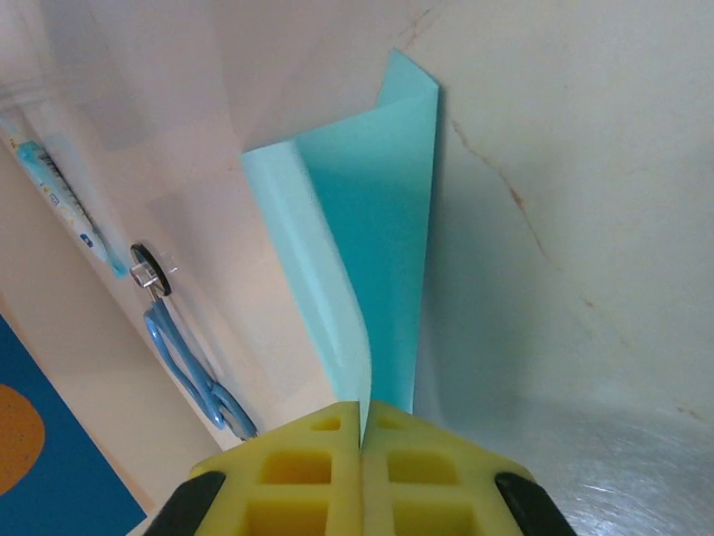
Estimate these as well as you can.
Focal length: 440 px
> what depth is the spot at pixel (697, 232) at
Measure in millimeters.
Roughly 61 mm
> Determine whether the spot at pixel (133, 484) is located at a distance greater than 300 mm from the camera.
Yes
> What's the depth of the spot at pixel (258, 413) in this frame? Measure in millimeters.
Roughly 332 mm
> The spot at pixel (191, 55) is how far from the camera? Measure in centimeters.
Roughly 13.5 cm
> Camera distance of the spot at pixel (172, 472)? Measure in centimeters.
Roughly 64.2 cm
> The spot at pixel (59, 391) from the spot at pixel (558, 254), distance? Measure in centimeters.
Roughly 71.9 cm
